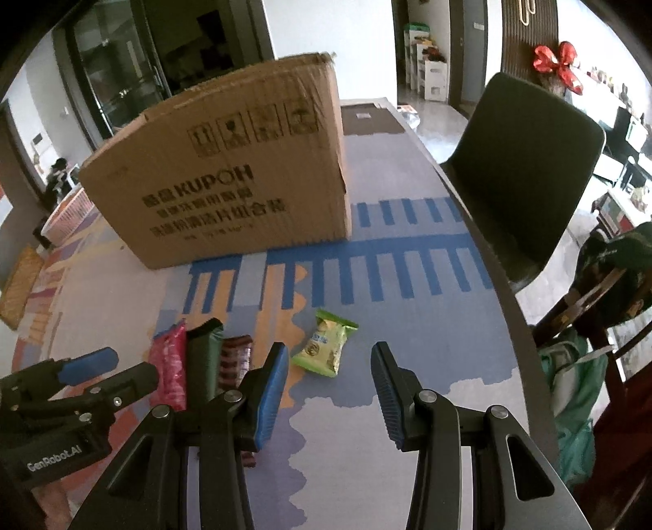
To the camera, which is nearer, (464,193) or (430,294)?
(430,294)

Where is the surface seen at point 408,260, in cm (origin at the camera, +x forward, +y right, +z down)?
(20.3, 6.5, -1.7)

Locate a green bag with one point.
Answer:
(579, 408)

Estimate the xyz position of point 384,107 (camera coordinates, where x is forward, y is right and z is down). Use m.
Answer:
(0.441, 0.117, -0.375)

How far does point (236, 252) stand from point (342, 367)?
144 mm

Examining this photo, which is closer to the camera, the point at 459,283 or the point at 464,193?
the point at 459,283

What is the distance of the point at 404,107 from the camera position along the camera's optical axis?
1.657 meters

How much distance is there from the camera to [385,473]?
117 millimetres

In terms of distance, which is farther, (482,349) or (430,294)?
(430,294)

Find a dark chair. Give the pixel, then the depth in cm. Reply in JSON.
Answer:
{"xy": [526, 171], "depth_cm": 39.3}

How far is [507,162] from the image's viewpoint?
1.438 ft

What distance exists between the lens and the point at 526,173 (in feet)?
1.286

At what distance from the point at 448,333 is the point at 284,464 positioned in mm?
143

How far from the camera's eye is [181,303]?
21.0 cm

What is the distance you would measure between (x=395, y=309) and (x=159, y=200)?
0.675 ft

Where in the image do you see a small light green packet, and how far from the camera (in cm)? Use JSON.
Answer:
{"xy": [324, 347], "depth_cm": 15.8}

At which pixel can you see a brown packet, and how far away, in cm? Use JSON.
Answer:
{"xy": [234, 361], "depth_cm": 16.3}

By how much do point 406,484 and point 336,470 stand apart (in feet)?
0.147

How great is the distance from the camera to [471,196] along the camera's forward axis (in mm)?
575

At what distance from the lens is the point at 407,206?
0.241 meters

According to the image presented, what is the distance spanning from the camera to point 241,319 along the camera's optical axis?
7.56 inches
